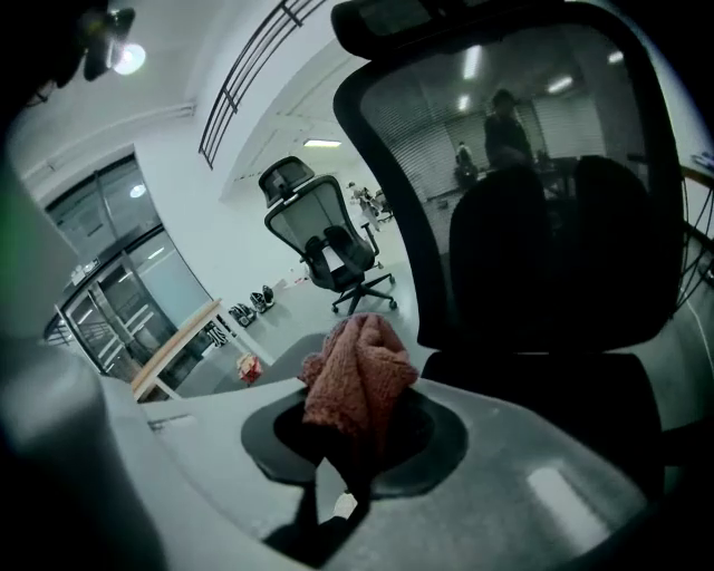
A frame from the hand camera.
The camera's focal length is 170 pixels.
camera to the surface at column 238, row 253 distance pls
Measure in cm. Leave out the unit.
287
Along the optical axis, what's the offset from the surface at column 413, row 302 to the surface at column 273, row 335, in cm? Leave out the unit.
62
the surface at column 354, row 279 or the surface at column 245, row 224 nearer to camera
surface at column 354, row 279
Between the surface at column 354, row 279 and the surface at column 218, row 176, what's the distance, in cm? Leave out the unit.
332
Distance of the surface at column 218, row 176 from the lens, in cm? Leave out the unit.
217
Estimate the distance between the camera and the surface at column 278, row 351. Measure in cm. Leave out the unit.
151
